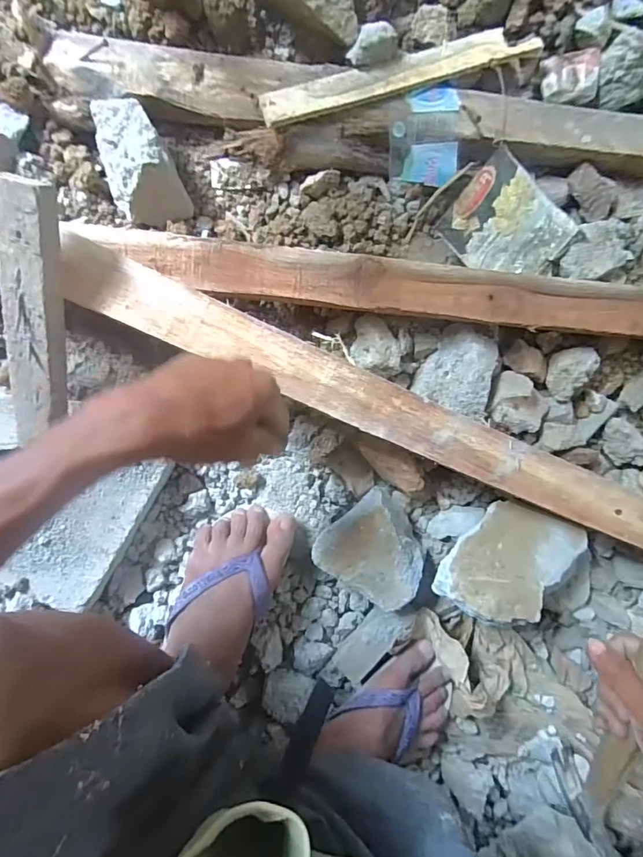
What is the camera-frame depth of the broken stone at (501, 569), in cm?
49.6
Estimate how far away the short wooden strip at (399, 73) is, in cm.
47.8
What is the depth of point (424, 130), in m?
0.485
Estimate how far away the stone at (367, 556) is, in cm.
52.9
